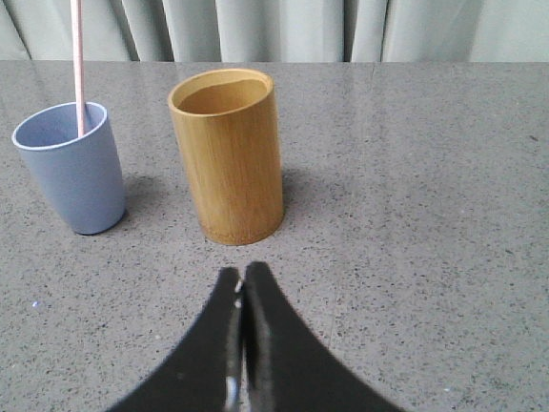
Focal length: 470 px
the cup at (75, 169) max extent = 12.0 cm.
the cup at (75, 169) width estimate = 6.8 cm.
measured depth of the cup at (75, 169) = 38.1 cm.
